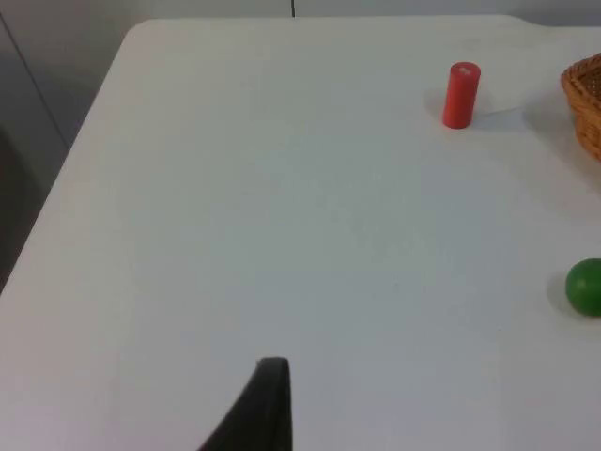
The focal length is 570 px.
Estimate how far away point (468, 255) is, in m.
0.492
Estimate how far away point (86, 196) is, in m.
0.557
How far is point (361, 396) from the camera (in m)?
0.412
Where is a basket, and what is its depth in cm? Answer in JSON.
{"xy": [580, 79], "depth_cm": 60.0}
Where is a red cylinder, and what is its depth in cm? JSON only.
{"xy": [464, 77], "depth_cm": 56.0}
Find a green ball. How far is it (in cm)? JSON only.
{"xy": [583, 281], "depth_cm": 43.0}
